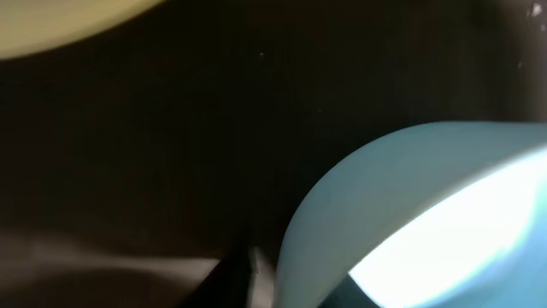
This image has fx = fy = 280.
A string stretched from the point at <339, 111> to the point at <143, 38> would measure 2.2 inches.
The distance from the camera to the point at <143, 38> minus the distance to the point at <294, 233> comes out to -0.8 inches.
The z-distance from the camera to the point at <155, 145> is 3.1 inches.
